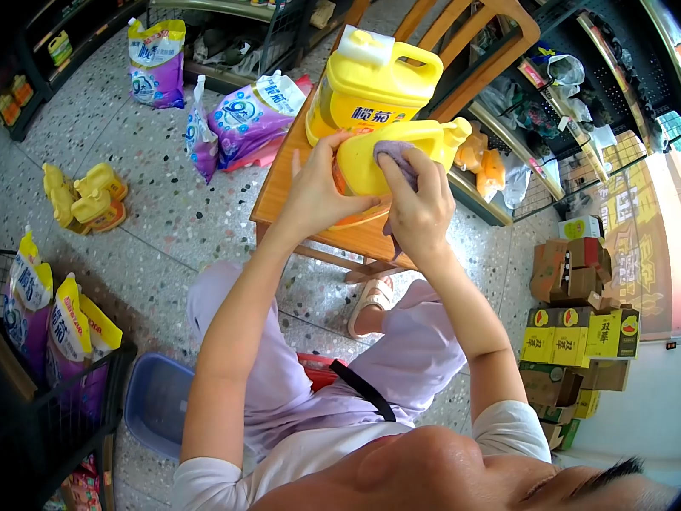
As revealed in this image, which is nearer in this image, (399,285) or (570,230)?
(399,285)

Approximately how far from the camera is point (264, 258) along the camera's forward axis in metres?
0.29

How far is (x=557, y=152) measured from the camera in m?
0.83

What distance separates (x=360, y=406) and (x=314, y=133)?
1.748 ft

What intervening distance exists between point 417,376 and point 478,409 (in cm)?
22.9

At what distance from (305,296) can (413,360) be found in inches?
18.39

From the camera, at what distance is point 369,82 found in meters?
0.32

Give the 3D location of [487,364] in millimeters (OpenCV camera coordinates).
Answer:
(205, 153, 301)

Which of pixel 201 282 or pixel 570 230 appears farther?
pixel 570 230

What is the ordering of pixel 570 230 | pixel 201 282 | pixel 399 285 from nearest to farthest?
pixel 201 282 < pixel 399 285 < pixel 570 230

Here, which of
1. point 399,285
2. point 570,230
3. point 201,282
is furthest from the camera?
point 570,230

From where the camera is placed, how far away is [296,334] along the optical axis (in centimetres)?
83.9

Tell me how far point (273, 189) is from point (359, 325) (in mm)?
543

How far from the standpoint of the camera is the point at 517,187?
1.04 m

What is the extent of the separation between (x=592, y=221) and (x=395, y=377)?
6.621 ft

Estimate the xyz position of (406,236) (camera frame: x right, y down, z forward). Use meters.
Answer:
(0.069, -0.020, 0.267)

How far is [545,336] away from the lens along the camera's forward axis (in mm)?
1096

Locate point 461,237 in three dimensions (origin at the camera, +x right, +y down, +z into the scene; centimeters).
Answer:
(55.8, -8.6, 111.7)

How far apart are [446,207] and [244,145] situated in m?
0.70

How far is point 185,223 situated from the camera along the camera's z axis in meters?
0.77

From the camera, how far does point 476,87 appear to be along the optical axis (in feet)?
1.41

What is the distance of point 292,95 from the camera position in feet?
2.41

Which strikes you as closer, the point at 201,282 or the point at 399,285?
the point at 201,282
